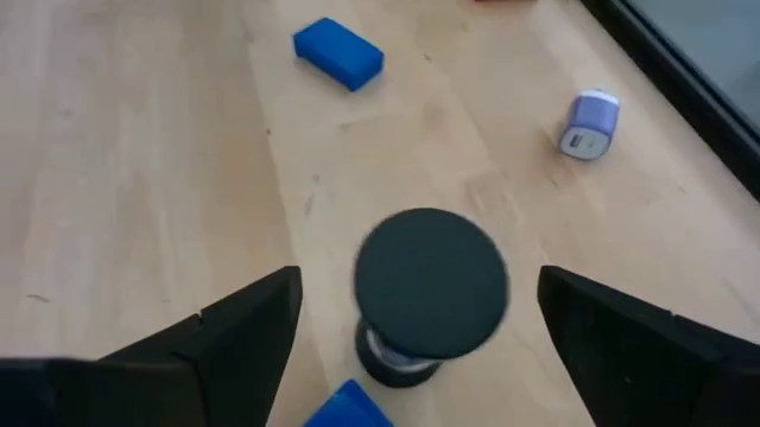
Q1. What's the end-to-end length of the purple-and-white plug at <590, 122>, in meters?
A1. I'd guess 0.045 meters.

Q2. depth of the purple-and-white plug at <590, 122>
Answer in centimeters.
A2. About 24.2 centimeters.

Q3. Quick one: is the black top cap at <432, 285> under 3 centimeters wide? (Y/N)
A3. N

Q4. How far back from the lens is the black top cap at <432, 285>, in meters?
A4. Roughly 0.103 meters from the viewpoint.

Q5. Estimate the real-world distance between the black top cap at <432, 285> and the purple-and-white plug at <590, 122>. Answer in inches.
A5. Looks like 7.8 inches.

